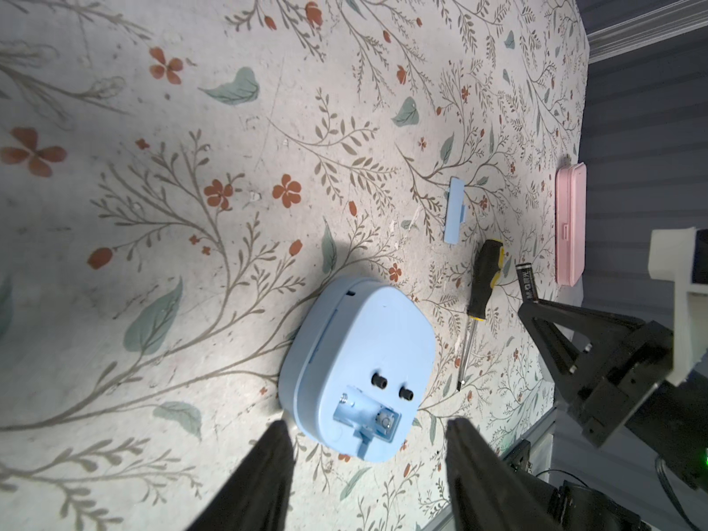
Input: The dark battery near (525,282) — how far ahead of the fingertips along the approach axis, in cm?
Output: About 17.4cm along the axis.
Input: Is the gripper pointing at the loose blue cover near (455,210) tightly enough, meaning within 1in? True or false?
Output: false
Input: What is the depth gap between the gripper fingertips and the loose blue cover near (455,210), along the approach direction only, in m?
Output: That'd be 0.209m.
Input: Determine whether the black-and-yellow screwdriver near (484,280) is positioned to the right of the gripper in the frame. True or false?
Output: true
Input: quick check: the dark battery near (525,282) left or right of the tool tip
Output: The answer is right.
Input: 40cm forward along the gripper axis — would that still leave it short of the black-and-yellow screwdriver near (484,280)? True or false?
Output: false
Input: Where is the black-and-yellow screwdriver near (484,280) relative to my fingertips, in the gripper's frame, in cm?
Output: Move the gripper 12.0cm to the right, 6.1cm down and 20.0cm forward.
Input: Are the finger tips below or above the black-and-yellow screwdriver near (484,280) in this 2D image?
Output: The finger tips appear below the black-and-yellow screwdriver near (484,280) in the 2D image.
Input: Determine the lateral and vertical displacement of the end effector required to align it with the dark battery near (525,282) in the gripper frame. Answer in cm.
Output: The alignment correction needed for the dark battery near (525,282) in the gripper frame is 14.6cm to the right and 4.8cm down.
